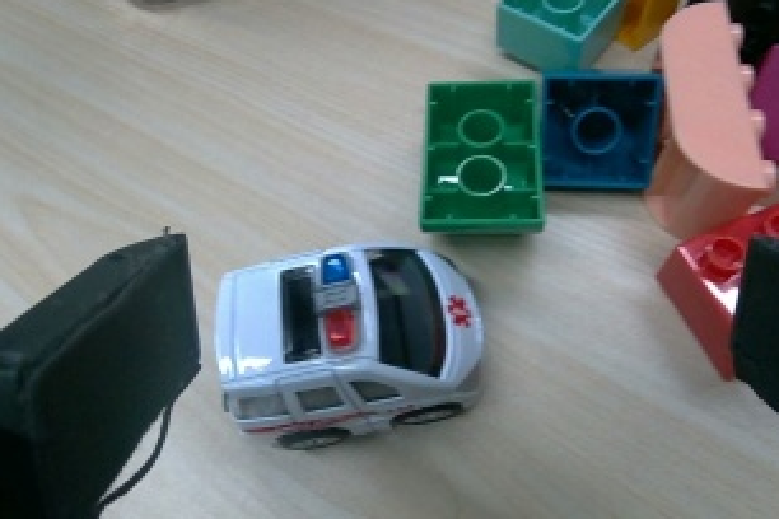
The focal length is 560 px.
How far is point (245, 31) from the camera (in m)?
0.22
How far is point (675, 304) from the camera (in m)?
0.15
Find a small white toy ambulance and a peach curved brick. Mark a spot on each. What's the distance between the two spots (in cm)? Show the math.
Small white toy ambulance: pixel (350, 321), depth ~ 12.1 cm
Peach curved brick: pixel (714, 176), depth ~ 13.1 cm
Gap across the image ~ 9.1 cm
Depth gap = 13.1 - 12.1 = 1.0 cm
Total distance = sqrt(gap across the image**2 + depth gap**2) = sqrt(9.1**2 + 1.0**2) = 9.2 cm
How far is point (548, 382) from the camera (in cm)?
14.3
